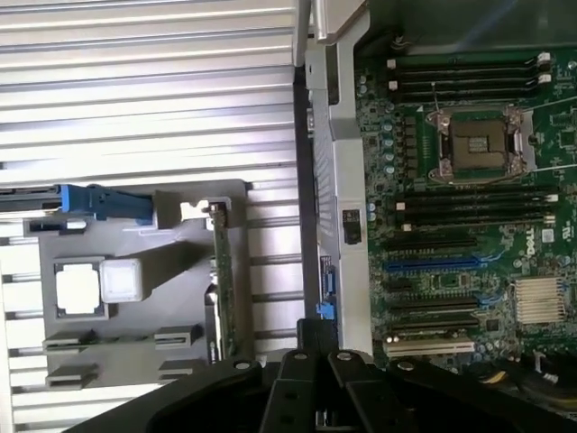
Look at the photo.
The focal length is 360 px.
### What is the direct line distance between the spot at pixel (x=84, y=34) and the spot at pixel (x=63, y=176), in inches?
~6.0 in

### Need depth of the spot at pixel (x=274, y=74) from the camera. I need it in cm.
Approximately 37.0 cm.

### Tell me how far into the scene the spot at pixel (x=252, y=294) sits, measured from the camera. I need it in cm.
Depth: 37.4 cm.

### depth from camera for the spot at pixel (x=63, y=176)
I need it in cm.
About 37.6 cm from the camera.

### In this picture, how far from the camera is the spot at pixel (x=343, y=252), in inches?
I'd say 8.0 in.

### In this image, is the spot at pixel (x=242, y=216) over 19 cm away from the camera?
yes

